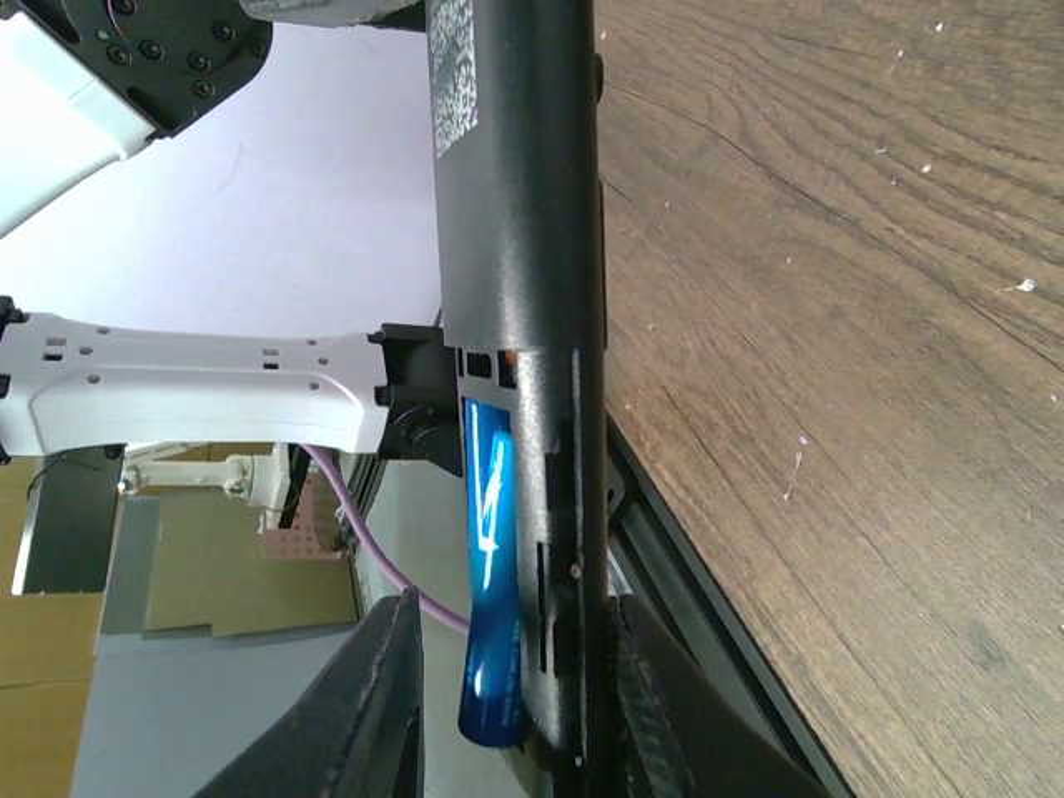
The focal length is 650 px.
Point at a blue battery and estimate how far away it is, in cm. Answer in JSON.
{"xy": [489, 710], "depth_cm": 8.8}
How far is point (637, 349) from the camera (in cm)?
43.2
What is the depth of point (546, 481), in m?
0.08
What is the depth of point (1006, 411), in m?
0.24
